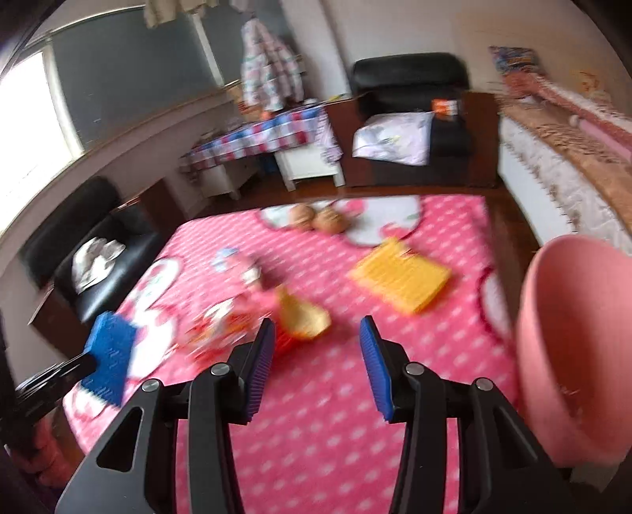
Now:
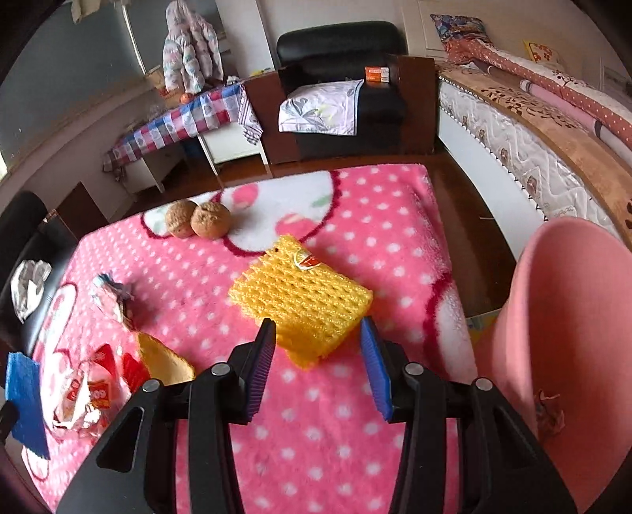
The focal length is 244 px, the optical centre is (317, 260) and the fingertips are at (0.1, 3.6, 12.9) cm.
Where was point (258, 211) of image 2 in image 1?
[367, 219]
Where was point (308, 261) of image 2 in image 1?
[408, 253]
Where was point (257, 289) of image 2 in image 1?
[372, 268]
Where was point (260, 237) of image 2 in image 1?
[369, 236]
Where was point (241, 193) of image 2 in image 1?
[354, 204]
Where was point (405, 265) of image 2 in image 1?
[465, 259]
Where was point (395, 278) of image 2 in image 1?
[458, 266]
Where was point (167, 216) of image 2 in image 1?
[290, 213]
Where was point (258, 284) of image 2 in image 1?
[372, 266]
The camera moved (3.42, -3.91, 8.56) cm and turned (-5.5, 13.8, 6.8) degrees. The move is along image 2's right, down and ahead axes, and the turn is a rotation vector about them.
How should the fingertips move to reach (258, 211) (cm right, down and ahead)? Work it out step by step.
Same point in image 1: (367, 219)
Lens distortion: too large to triangulate
Depth ≈ 20.9 cm
Right of the camera ≈ -5.2 cm
Down from the camera ≈ -4.3 cm
Offset = (right, down, depth) - fingertips = (-5.2, -4.3, 20.9) - (0.1, 3.6, 12.9) = (-5.3, -7.9, 8.0) cm
If I closed now, would that point be between the fingertips? no
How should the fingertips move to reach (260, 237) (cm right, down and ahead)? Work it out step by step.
Same point in image 1: (369, 236)
Lens distortion: too large to triangulate
Depth ≈ 19.2 cm
Right of the camera = (x - centre x) × depth / focal length = (260 - 317) × 19.2 / 244 = -4.5 cm
Down from the camera = (y - centre y) × depth / focal length = (237 - 260) × 19.2 / 244 = -1.8 cm
Offset = (right, down, depth) - fingertips = (-4.5, -1.8, 19.2) - (0.1, 3.6, 12.9) = (-4.6, -5.4, 6.3) cm
If I closed now, would that point be between the fingertips? no
